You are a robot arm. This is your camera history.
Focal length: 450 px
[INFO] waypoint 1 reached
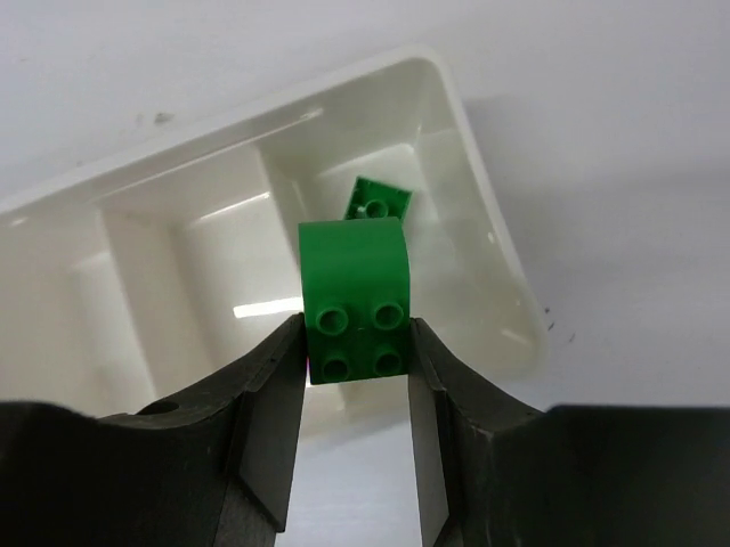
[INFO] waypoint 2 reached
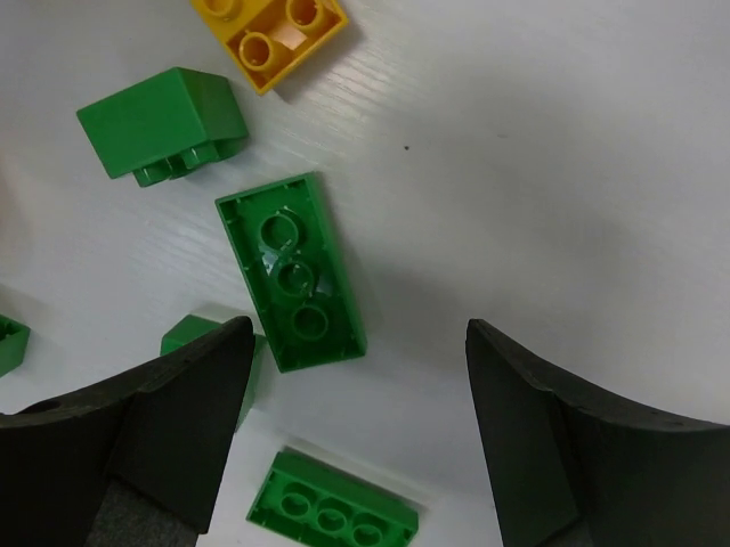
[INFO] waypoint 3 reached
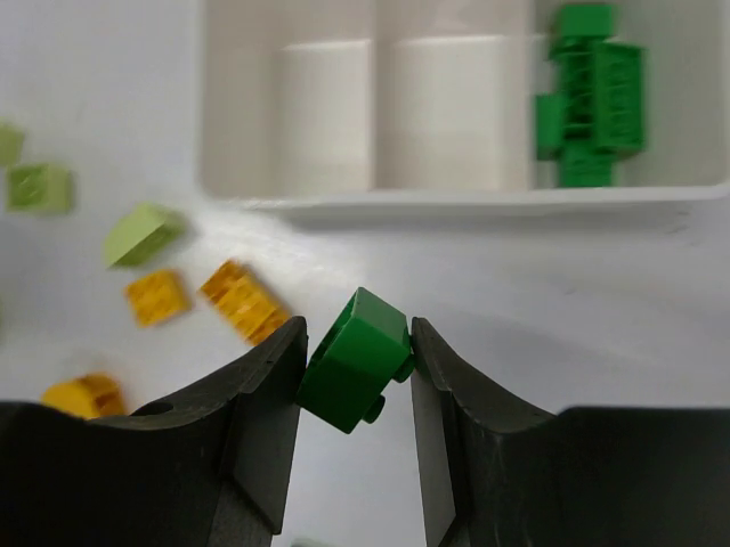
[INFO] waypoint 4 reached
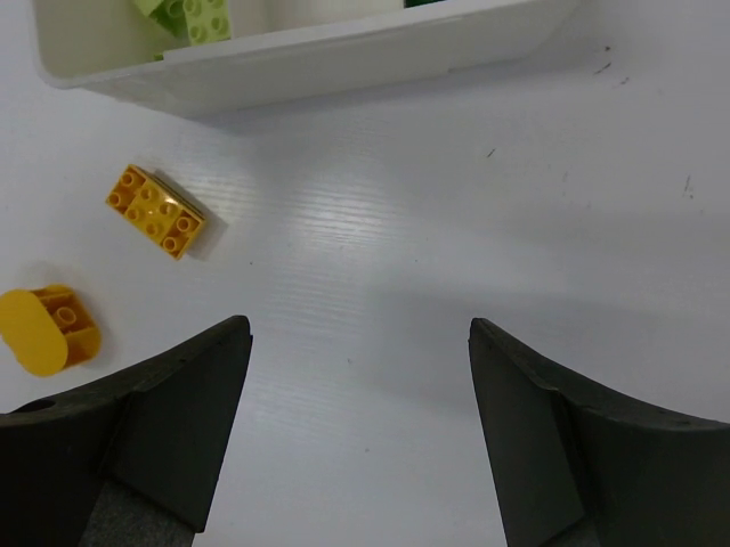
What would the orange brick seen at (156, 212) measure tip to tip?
6.2 cm.
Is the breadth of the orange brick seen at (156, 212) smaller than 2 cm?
No.
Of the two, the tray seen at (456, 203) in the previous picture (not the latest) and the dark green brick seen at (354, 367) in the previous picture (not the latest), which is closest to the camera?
The dark green brick.
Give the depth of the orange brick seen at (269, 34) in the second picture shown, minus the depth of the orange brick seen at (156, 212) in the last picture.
-16.7 cm.
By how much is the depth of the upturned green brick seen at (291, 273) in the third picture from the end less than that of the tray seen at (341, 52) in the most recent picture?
6.3 cm.
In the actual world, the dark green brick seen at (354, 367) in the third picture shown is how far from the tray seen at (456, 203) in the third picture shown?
11.9 cm.
